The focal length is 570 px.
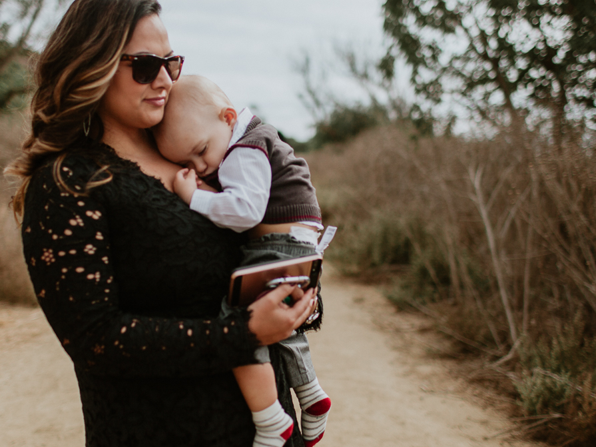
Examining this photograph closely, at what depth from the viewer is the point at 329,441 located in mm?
3738

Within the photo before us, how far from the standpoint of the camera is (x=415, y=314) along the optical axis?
666cm

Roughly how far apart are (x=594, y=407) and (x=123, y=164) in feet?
10.3

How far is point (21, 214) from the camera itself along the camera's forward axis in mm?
1464

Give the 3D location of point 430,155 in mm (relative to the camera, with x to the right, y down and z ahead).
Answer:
(1745, -900, 7752)

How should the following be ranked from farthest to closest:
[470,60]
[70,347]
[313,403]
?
1. [470,60]
2. [313,403]
3. [70,347]

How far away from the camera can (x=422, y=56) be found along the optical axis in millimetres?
7964

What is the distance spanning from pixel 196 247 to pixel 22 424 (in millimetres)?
3184

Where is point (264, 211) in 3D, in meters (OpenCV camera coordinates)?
(-0.09, -0.03, 1.58)

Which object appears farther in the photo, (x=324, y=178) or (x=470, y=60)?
(x=324, y=178)

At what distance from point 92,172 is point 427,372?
13.9 ft

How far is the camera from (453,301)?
6282mm

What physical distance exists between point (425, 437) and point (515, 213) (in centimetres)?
215

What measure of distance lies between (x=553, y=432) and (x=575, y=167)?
5.82 ft

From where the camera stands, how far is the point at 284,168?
1750 mm

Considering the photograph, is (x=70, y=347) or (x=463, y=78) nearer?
(x=70, y=347)

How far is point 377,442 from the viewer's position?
3748 mm

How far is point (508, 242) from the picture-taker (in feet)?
17.7

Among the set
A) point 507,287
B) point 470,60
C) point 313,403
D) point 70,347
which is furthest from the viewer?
point 470,60

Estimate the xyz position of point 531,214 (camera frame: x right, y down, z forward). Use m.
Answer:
(1.77, -0.07, 4.50)

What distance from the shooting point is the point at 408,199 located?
8.43 metres

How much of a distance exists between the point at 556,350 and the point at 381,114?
1164cm

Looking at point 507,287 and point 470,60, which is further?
point 470,60
